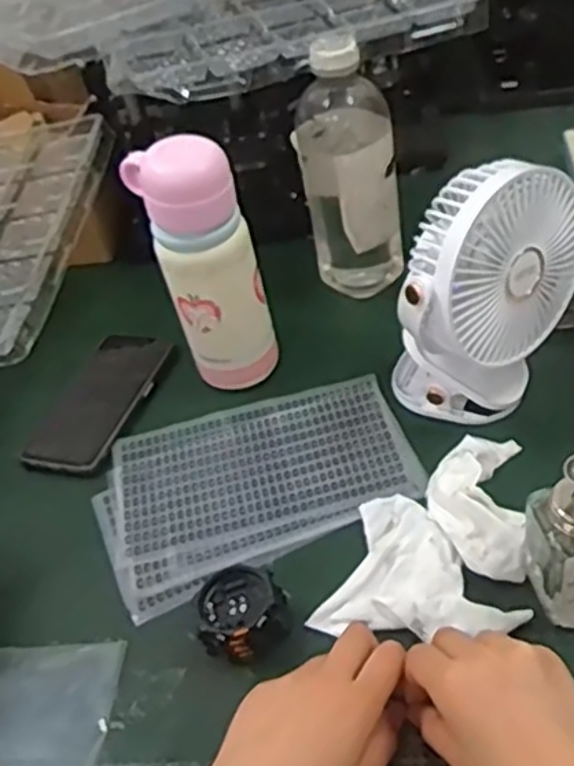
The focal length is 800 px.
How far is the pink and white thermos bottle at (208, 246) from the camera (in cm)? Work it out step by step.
Edges: (161, 139), (258, 384)
Physical span ≈ 21.4 cm
Apparent span = √((258 - 161)² + (384 - 139)²) = 264 px
Depth = focal length · physical span / apparent span = 800 · 21.4 / 264 = 64.8 cm
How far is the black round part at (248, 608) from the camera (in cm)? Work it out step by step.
Edges: (243, 565), (243, 663)
Physical span ≈ 6.5 cm
Apparent span = 663 - 565 = 98 px
Depth = focal length · physical span / apparent span = 800 · 6.5 / 98 = 53.1 cm
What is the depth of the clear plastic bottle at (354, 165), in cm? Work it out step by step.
Edges: (322, 35), (377, 294)
Physical span ≈ 23.9 cm
Apparent span = √((377 - 322)² + (294 - 35)²) = 265 px
Depth = focal length · physical span / apparent span = 800 · 23.9 / 265 = 72.2 cm
